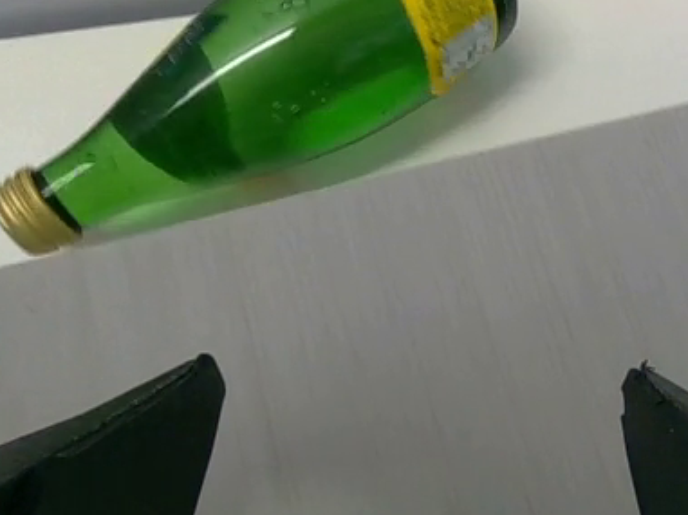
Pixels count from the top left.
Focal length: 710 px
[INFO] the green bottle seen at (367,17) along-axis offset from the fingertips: 12 centimeters
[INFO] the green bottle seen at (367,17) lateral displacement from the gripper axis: 2 centimeters left
